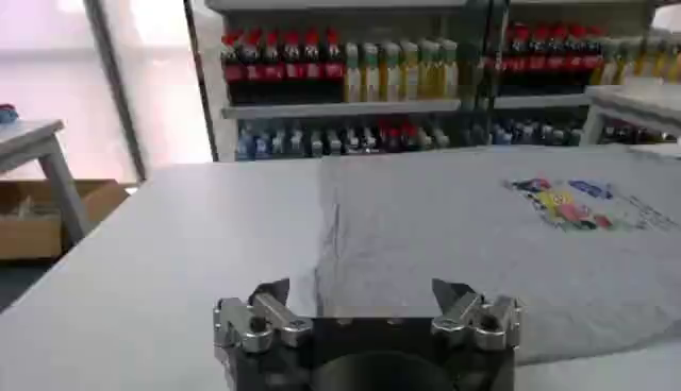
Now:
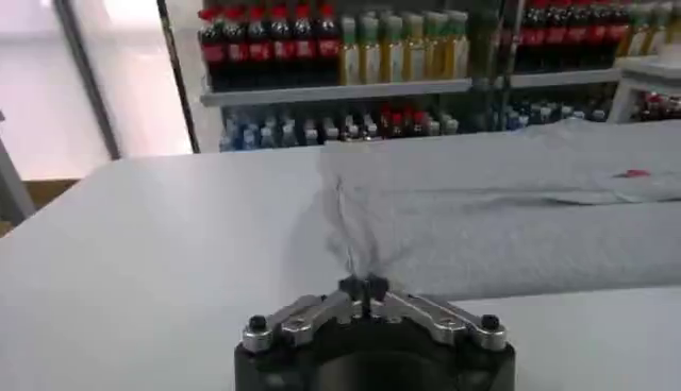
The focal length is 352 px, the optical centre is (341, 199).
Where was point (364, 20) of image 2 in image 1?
[365, 47]
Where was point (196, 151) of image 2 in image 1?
[216, 159]
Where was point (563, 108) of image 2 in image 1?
[544, 128]
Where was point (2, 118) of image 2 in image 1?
[62, 127]
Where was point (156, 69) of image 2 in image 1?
[179, 82]
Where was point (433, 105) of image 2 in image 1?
[428, 121]
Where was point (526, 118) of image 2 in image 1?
[510, 135]
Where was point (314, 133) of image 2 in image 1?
[319, 144]
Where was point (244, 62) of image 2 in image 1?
[260, 81]
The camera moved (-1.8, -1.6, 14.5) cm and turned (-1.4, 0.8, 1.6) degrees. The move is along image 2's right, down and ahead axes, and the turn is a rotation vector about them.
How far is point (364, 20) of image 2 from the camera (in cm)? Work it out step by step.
Same point in image 1: (365, 47)
Lens distortion: small
With the camera's turn undone = (365, 47) rotated by (1.4, -0.8, -1.6) degrees = (356, 36)
Disparity in y = 36 - 20 = 16 px
Pixels from centre = 36 - 199 = -163 px
Depth = (focal length * move down - pixels from centre * move ahead) / disparity = (352 * (-1.6) - (-163) * 14.5) / 16 = (-563.2 - (-2363.5)) / 16 = 1800.3 / 16 = 112.5 cm
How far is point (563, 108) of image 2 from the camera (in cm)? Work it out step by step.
Same point in image 1: (544, 128)
Lens distortion: small
With the camera's turn undone = (544, 128) rotated by (1.4, -0.8, -1.6) degrees = (536, 114)
Disparity in x = 536 - 563 = -27 px
Pixels from centre = 536 - 341 = 195 px
Depth = (focal length * move right - pixels from centre * move ahead) / disparity = (352 * (-1.8) - 195 * 14.5) / (-27) = (-633.6 - 2827.5) / (-27) = -3461.1 / (-27) = 128.2 cm
